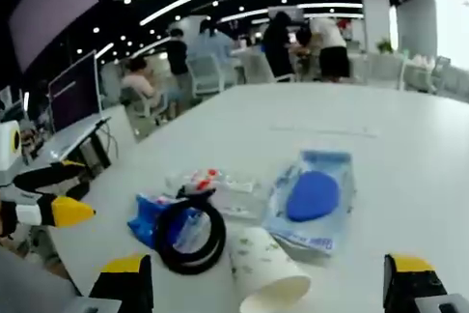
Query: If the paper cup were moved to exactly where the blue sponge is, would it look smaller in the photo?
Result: yes
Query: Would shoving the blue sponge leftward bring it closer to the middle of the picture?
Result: yes
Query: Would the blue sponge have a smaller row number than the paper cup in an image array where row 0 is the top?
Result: yes
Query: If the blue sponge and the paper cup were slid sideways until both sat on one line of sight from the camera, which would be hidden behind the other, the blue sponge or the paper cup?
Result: the blue sponge
